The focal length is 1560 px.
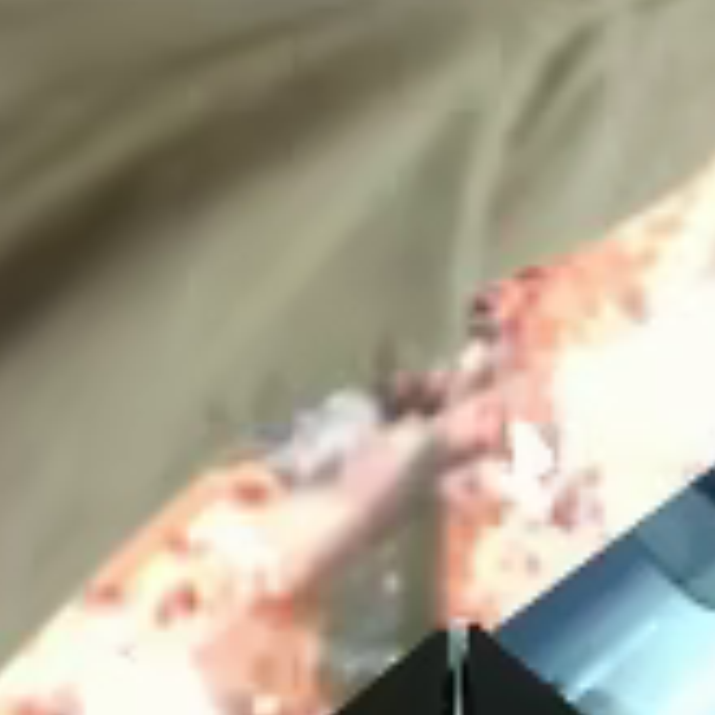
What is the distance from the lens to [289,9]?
12.34 inches

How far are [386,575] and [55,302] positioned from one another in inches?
6.93

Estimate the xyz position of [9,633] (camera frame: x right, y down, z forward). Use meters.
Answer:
(-0.067, 0.053, 0.302)

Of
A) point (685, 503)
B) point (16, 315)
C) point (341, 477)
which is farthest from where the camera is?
point (685, 503)

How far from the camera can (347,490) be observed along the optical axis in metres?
0.407

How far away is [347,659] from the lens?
0.429 m

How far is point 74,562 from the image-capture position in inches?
12.08

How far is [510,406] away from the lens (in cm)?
45.9

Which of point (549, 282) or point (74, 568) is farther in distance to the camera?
point (549, 282)

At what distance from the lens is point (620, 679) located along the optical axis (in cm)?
56.8

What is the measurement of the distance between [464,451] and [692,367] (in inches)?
4.95

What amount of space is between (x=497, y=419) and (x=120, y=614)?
5.56 inches

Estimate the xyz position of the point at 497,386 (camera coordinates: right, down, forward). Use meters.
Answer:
(0.040, 0.008, 0.449)

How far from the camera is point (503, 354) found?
446mm

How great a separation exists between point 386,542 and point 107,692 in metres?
0.098

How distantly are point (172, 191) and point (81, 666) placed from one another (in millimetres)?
117

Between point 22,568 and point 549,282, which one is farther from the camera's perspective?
point 549,282

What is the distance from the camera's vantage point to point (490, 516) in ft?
1.538

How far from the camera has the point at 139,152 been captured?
0.294m

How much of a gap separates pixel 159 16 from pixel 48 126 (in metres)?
0.031

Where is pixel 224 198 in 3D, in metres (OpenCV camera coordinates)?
(-0.026, -0.031, 0.308)

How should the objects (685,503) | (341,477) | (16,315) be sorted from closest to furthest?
(16,315) → (341,477) → (685,503)
